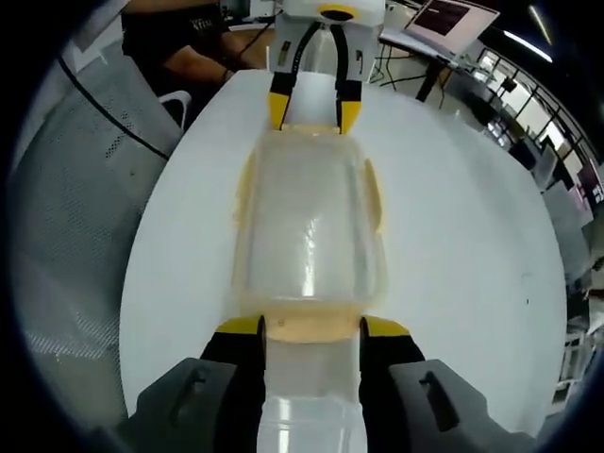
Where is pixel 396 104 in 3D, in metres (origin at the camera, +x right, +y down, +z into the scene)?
(0.185, -0.269, 0.335)

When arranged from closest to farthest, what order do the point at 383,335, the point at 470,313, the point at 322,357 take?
1. the point at 383,335
2. the point at 322,357
3. the point at 470,313

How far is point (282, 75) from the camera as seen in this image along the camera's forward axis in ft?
0.470

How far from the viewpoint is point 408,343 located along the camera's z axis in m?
0.071

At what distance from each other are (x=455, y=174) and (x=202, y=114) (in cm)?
42.5

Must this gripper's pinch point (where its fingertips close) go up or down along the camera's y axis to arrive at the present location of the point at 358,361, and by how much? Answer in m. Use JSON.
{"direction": "down", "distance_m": 0.053}

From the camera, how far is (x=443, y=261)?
18.6cm

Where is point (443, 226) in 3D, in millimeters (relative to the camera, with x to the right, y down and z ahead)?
(164, -5, 208)

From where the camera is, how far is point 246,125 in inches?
9.37

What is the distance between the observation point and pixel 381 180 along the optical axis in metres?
0.221

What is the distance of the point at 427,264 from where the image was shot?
182 millimetres

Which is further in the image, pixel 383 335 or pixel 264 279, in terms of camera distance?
pixel 264 279

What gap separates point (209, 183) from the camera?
7.50 inches

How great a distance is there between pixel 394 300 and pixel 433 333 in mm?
61

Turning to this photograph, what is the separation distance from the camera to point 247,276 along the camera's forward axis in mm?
151

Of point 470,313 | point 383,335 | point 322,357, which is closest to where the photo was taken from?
point 383,335

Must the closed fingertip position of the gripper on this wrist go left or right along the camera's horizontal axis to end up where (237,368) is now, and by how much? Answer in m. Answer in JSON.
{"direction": "left", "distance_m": 0.038}

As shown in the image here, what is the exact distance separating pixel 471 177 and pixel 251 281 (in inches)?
15.31

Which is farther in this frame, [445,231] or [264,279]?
[445,231]

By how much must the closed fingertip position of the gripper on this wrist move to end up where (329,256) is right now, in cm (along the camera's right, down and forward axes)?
(0.5, -3.4, 3.8)

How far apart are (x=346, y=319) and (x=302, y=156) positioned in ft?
0.571

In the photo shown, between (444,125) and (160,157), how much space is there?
551mm

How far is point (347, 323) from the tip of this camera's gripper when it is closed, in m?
0.018

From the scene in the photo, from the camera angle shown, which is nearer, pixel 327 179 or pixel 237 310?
pixel 237 310

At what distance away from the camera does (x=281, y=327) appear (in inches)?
4.47

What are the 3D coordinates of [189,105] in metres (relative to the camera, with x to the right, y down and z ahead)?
(-0.385, -0.400, 0.458)

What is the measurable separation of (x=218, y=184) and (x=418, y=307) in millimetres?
236
